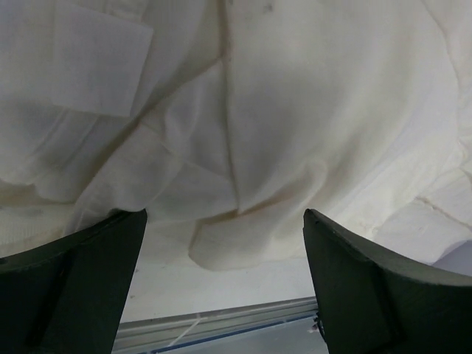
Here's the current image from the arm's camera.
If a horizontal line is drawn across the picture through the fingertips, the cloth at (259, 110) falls above it.
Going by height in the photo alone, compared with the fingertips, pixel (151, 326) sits lower.
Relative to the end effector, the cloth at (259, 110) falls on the right.
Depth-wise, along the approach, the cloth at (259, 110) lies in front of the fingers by 2.7 centimeters.
